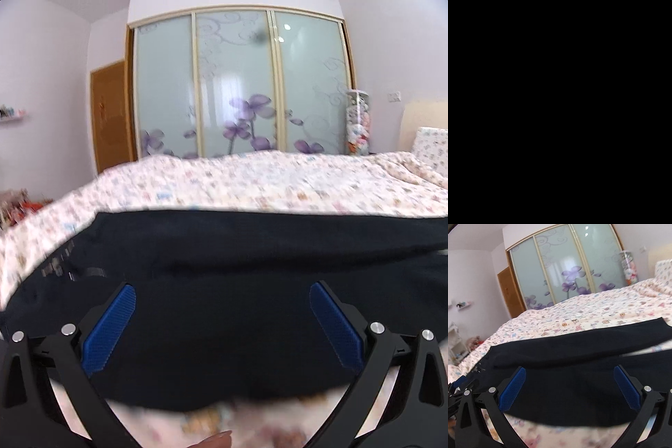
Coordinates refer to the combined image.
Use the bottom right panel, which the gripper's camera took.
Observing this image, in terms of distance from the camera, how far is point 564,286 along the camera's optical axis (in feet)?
6.63

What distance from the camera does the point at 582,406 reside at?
6.33 inches

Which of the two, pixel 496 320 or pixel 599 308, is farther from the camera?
pixel 496 320

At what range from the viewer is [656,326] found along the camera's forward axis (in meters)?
0.25

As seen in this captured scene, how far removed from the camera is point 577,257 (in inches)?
65.36

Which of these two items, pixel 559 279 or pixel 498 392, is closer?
pixel 498 392

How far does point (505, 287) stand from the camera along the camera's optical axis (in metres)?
2.85

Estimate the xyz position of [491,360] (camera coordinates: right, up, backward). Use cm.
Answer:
(-36.2, -12.4, -46.4)

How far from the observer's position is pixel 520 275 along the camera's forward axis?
209.8 centimetres

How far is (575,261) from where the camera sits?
172.0 centimetres

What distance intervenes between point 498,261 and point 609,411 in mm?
4086

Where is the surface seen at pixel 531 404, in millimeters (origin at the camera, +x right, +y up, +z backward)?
(-67, -152, -197)

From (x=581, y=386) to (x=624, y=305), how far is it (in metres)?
0.57

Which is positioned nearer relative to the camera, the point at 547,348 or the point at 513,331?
the point at 547,348

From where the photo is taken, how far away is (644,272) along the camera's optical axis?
102.4 centimetres

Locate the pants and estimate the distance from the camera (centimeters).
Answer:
(587, 361), 25.5 centimeters

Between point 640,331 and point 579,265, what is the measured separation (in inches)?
79.74

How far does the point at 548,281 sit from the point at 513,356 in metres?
2.08
